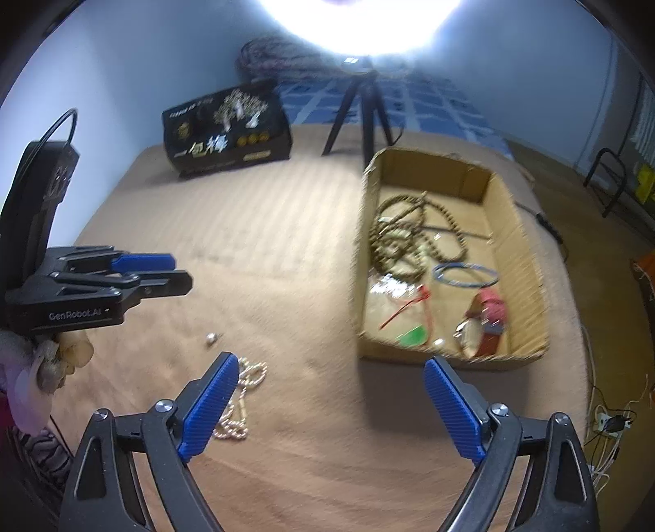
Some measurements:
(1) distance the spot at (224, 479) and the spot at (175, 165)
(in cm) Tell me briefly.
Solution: About 50.7 cm apart.
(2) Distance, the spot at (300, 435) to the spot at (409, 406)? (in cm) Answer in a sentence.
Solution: I get 9.6 cm.
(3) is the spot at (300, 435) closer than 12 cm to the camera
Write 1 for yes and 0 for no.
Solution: 0
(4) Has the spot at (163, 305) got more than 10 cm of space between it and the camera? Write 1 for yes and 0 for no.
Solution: 1
